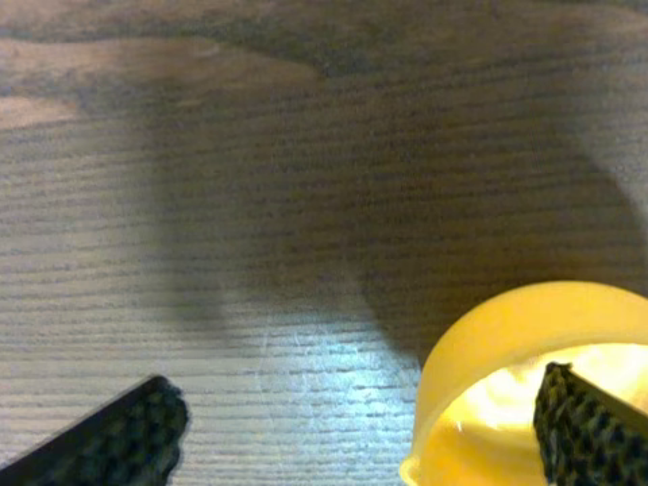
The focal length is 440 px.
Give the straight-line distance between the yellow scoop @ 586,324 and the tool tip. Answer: 0.050 m
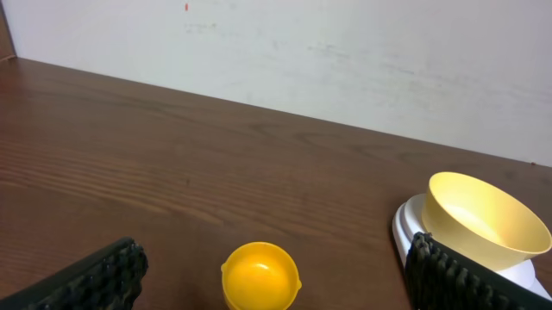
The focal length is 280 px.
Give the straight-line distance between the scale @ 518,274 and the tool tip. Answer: 0.329 m
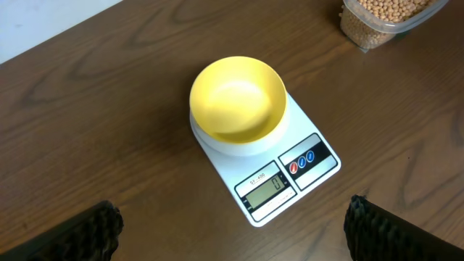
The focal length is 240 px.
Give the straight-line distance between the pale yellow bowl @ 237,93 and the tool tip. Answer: 0.256 m
